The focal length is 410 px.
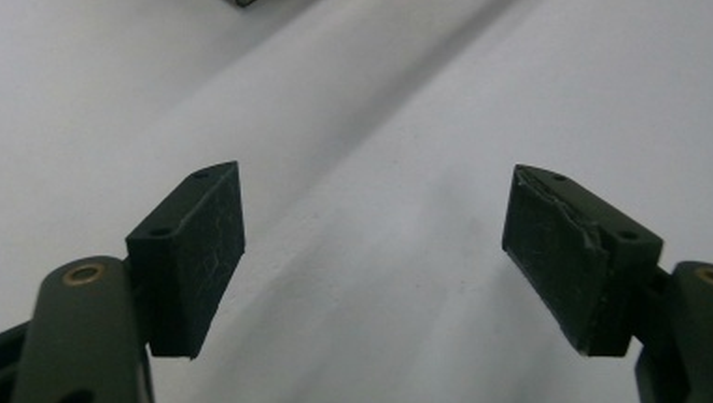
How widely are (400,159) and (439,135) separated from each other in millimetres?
18

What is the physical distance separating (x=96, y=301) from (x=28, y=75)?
17.1 cm

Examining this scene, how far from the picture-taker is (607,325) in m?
0.07

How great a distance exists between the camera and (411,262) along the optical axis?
0.13 m

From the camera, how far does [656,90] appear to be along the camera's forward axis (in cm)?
15.3

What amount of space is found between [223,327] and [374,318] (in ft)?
0.15

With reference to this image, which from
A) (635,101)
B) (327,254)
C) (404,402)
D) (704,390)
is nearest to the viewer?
(704,390)

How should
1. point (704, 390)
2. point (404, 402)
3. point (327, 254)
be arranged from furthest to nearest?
point (327, 254) > point (404, 402) > point (704, 390)

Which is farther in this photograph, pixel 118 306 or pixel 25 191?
pixel 25 191

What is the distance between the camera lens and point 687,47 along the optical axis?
6.38 inches

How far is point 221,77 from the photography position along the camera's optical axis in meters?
0.17

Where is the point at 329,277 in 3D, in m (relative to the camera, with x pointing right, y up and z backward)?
(-0.009, -0.024, -0.126)

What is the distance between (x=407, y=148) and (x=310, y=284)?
6.0 centimetres

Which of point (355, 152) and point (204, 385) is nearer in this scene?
point (204, 385)

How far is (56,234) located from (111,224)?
0.02 meters

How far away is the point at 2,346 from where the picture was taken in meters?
0.06

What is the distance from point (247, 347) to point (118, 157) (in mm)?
91

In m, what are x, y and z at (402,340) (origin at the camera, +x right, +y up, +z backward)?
(0.013, -0.040, -0.116)

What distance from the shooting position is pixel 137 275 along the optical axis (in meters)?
0.07

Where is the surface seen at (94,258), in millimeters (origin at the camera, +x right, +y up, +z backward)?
(-49, -11, -74)

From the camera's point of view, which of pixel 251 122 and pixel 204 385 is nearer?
pixel 204 385

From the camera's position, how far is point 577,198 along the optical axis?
0.08 meters

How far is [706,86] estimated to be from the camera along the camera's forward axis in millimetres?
153
